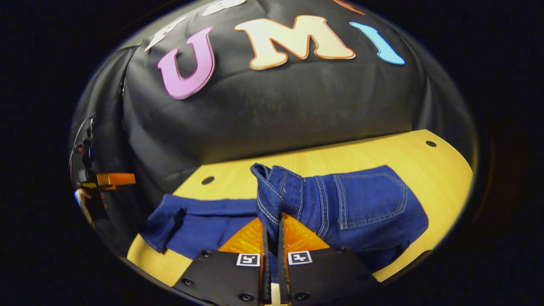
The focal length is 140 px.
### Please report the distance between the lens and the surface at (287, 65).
356 millimetres

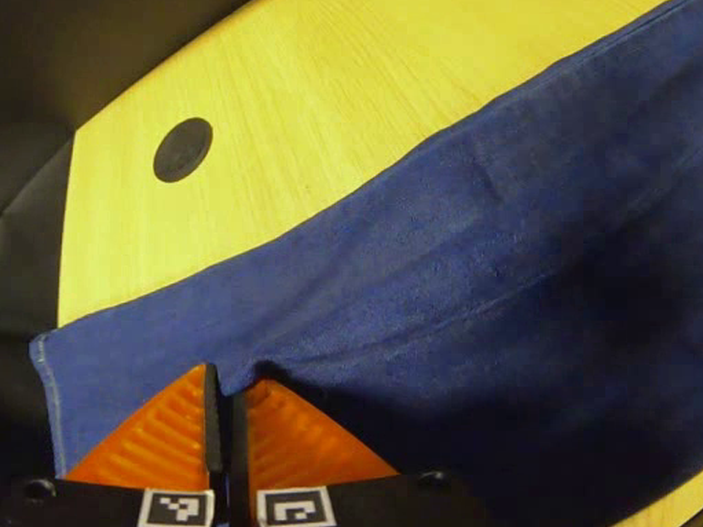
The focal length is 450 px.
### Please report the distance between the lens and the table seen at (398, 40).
263 millimetres

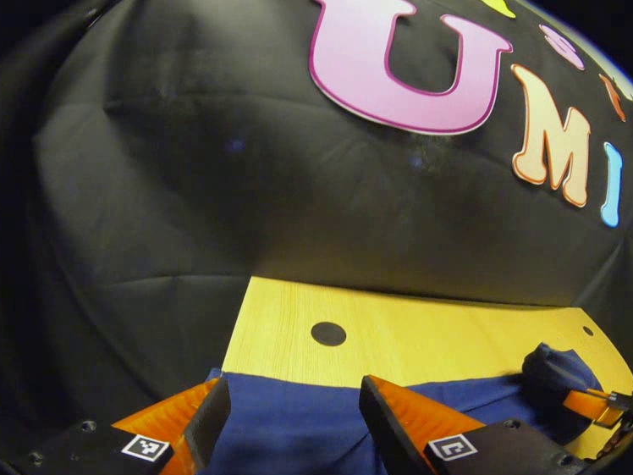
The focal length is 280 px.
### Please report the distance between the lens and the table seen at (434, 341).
384 millimetres

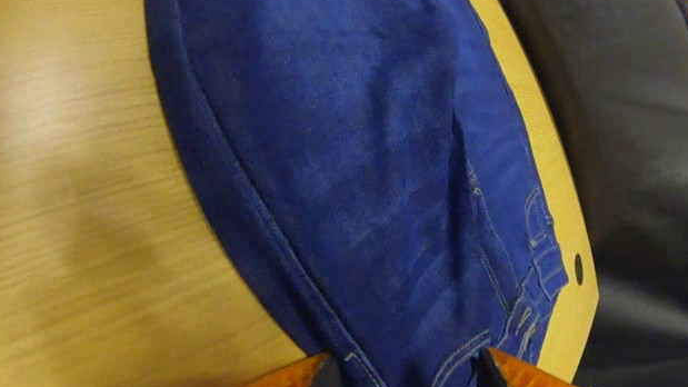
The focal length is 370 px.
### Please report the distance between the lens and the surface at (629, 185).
482 millimetres

